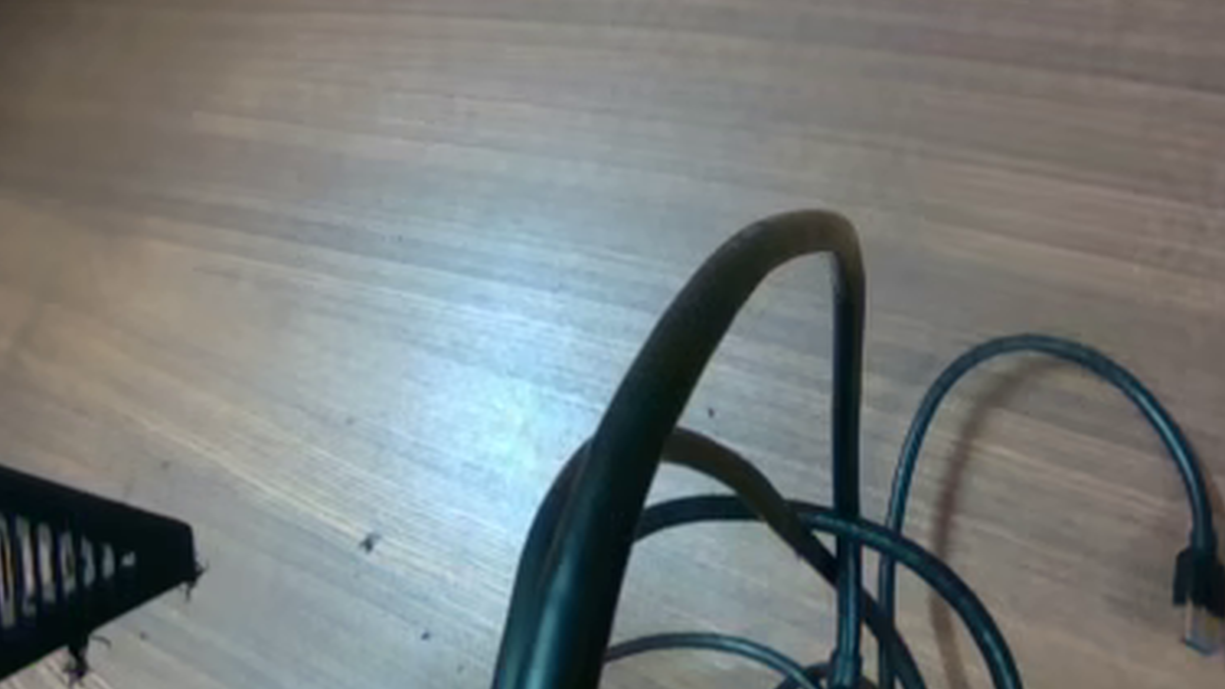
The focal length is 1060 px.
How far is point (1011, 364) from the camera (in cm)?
38.2
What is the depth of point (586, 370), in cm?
46.4
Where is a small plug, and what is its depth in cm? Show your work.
Position in the image: (1200, 569)
Edge pixels: (1200, 550), (1200, 651)
Apparent size = 651 - 550 = 101 px
Physical size ~ 3.2 cm
Depth = focal length * physical size / apparent size = 1060 * 3.2 / 101 = 33.6 cm
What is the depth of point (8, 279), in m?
0.689
